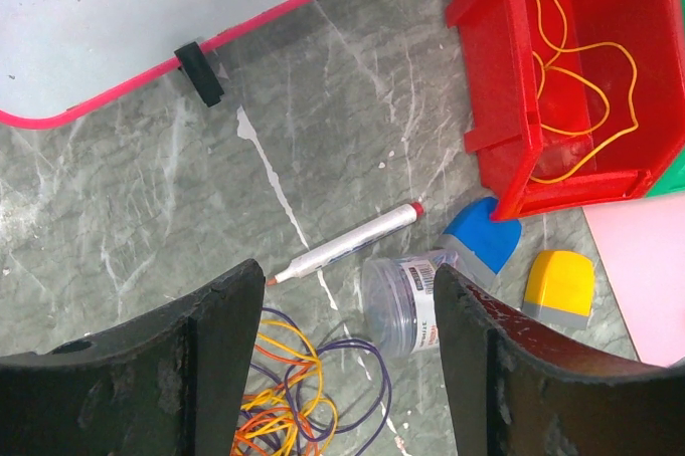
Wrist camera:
Prompt: Would the red plastic bin at pixel (x=622, y=6) get closer to the centre if the camera's view shifted right?
Response: yes

Prompt: The whiteboard at pixel (x=50, y=36) would linger in the frame longest under a pan in which direction, right or left?
Response: left

Prompt: Which side of the red plastic bin at pixel (x=622, y=6) do I nudge, left or right, so it ends up closer to the middle of the image?
Response: right

